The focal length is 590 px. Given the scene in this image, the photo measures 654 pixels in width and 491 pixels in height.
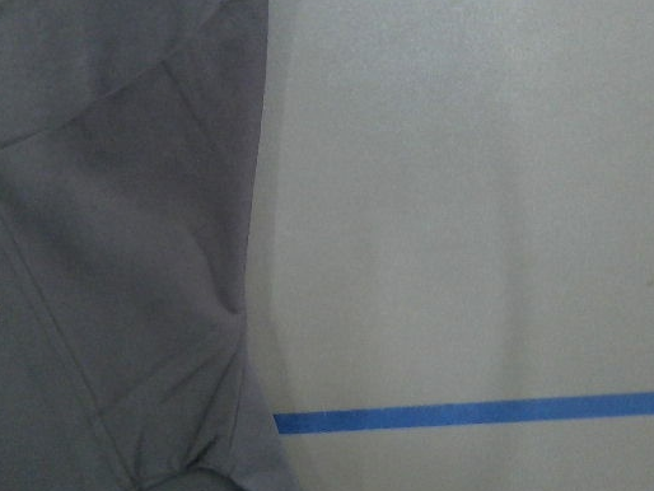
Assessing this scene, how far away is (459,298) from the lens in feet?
0.888

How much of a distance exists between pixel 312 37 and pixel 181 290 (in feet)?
0.443

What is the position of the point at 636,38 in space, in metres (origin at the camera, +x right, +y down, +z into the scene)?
(0.139, -0.093, 0.268)

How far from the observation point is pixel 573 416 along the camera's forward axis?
0.874ft

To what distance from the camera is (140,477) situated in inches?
10.76

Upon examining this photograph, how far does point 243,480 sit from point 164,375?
0.060 meters

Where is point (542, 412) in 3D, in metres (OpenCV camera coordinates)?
(0.095, 0.074, 0.267)

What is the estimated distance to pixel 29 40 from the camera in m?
0.286

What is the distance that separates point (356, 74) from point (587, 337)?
0.158m

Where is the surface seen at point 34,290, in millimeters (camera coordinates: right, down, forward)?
(-142, 22, 280)

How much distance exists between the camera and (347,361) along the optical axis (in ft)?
0.897

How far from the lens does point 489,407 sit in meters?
0.269

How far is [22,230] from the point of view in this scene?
282 mm

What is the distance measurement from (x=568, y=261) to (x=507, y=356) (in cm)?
5.1

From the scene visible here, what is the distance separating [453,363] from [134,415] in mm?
149

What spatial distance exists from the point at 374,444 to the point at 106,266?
5.91 inches

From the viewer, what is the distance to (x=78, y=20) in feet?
0.933

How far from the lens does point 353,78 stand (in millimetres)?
276
